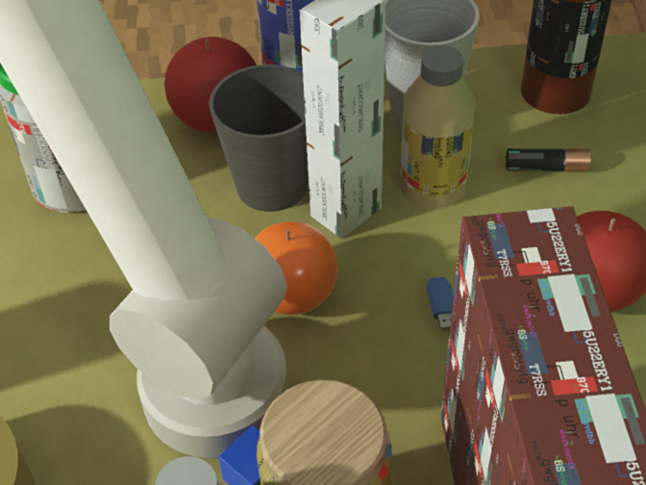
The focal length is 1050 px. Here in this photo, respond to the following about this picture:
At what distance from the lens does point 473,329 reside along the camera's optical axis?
21.88 inches

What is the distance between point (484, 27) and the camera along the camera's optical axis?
196.8 centimetres

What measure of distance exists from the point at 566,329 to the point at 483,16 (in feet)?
5.135

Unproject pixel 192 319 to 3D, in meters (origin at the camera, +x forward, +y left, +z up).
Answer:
(0.602, 0.075, -0.045)

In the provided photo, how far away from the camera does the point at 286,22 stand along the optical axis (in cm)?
82.3

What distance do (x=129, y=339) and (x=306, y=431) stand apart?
0.132 m

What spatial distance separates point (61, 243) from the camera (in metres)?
0.820

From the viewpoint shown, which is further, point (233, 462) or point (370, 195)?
point (370, 195)

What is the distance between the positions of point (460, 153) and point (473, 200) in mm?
56

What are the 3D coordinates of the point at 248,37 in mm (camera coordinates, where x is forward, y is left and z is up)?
(1972, 140, 386)

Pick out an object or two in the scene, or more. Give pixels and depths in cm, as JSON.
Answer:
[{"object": "cup", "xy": [263, 111], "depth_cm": 83.7}, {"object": "bottle", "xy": [436, 131], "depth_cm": 77.1}, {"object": "plug", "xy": [440, 301], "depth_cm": 76.1}, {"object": "box", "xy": [344, 109], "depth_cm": 71.9}]

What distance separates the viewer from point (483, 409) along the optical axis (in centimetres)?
55.1

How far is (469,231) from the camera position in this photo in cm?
54.9

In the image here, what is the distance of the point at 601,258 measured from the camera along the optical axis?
0.716 meters

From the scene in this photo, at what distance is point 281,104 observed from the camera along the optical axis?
32.72 inches

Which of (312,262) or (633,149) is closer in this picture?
(312,262)

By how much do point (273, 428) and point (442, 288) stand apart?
0.780ft
